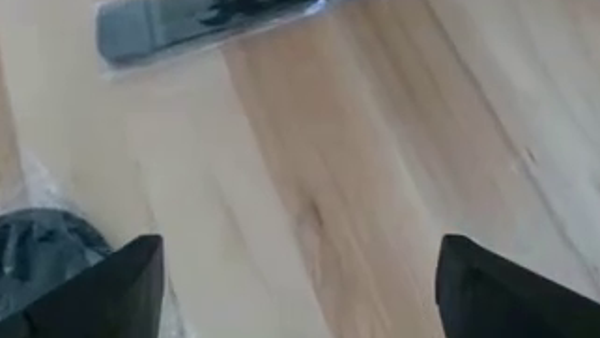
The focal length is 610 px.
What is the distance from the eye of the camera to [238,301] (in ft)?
0.642

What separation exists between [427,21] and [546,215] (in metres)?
0.079

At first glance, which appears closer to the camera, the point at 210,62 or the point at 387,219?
the point at 387,219

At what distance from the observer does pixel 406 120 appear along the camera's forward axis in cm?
21.0

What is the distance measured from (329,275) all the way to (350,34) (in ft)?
0.289

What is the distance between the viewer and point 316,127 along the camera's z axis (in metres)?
0.213

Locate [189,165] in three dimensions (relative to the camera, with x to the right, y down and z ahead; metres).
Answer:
(-0.040, -0.001, 0.214)

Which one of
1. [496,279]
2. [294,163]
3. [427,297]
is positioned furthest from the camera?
[294,163]

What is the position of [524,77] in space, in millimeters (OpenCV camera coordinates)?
(74, -31, 210)

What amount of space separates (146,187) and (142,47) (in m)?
0.059

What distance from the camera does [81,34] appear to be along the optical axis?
24.0 centimetres

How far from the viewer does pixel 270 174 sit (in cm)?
20.9

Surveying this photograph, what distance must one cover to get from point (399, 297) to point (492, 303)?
4.09 inches

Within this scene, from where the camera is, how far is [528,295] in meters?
0.084

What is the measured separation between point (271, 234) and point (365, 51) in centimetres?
7.4

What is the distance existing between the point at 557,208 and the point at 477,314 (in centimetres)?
11.4

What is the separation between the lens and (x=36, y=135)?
0.744 feet

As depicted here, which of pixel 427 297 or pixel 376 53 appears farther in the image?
pixel 376 53

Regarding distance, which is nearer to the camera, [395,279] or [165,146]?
[395,279]

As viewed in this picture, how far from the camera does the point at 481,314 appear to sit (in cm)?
9.2

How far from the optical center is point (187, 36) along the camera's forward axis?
0.233 meters

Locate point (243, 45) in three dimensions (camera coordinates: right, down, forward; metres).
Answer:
(-0.022, -0.047, 0.228)

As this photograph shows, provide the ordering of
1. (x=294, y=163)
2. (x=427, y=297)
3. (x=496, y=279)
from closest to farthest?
(x=496, y=279)
(x=427, y=297)
(x=294, y=163)
